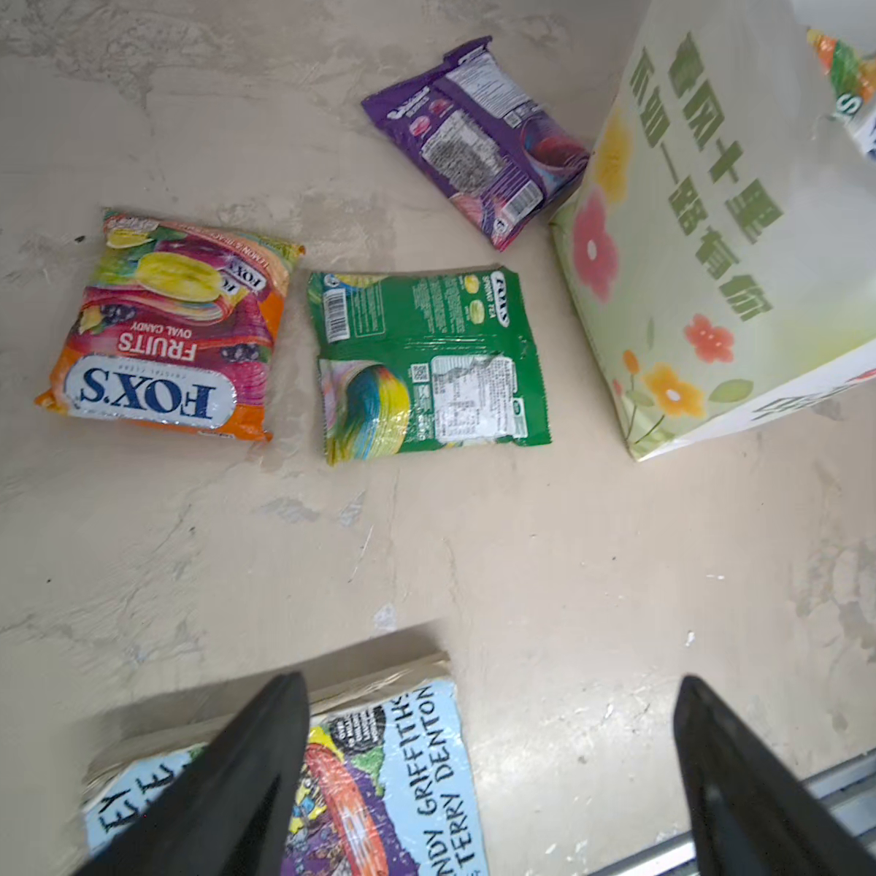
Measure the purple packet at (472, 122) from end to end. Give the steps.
Real size ≈ 14.9 cm
Edges: (425, 73), (550, 202)
Size in the image = sqrt((550 - 425)^2 + (202 - 73)^2) = 180 px
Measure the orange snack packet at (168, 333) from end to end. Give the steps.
Real size ≈ 12.9 cm
Edges: (152, 424), (188, 224)
Size in the image = sqrt((188 - 152)^2 + (424 - 224)^2) = 203 px
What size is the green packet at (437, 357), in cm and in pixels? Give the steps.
Real size ≈ 16.2 cm
Edges: (318, 369), (535, 348)
Size in the image = sqrt((535 - 318)^2 + (369 - 348)^2) = 218 px
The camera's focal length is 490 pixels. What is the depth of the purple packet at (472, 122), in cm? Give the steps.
Depth = focal length * real size / size in the image = 490 * 14.9 / 180 = 40.6 cm
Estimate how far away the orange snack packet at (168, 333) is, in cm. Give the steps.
Depth = focal length * real size / size in the image = 490 * 12.9 / 203 = 31.1 cm
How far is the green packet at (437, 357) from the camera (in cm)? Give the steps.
Depth = focal length * real size / size in the image = 490 * 16.2 / 218 = 36.4 cm
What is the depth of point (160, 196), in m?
0.367
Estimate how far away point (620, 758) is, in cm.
33.7
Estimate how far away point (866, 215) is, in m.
0.158
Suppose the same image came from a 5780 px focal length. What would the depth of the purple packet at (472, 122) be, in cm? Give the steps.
Depth = focal length * real size / size in the image = 5780 * 14.9 / 180 = 478.5 cm
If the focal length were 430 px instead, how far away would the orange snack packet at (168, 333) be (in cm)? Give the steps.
Depth = focal length * real size / size in the image = 430 * 12.9 / 203 = 27.3 cm
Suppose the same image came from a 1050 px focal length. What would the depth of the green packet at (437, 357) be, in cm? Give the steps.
Depth = focal length * real size / size in the image = 1050 * 16.2 / 218 = 78.0 cm
